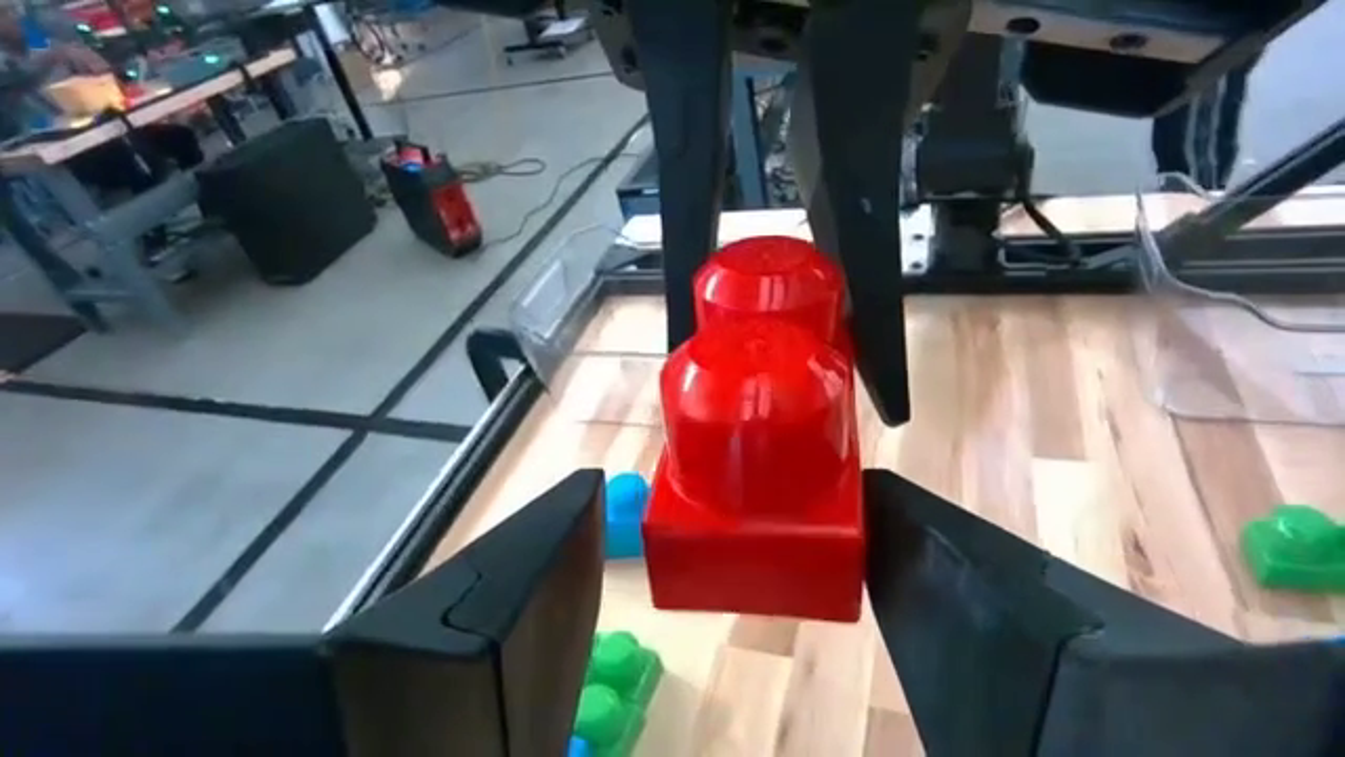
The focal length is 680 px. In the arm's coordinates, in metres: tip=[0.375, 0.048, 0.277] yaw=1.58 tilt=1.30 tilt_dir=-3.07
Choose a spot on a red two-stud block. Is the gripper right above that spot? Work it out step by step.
Red two-stud block: pixel (757, 432)
Spot straight below the gripper: (739, 503)
Error right in the picture ≈ 0.005 m
Error up in the picture ≈ -0.009 m, after correcting for the viewing angle (in raw pixels, the point is above the landing spot)
Picture right, in the arm's axes = (cos(yaw), sin(yaw)) = (cos(1.58), sin(1.58)) = (-0.009, 1.000)
Picture up, in the arm's axes = (-sin(yaw), cos(yaw)) = (-1.000, -0.009)
Move = error right × picture right + error up × picture up = 0.005 × (-0.009, 1.000) + (-0.009) × (-1.000, -0.009) = (0.009, 0.005) m
Goal = tip + move = (0.375, 0.048) + (0.009, 0.005) = (0.384, 0.053) m
Distance to move = √(0.009² + 0.005²) = 0.010 m
Lined up (within 0.02 m)? 0.010 < 0.02, so yes
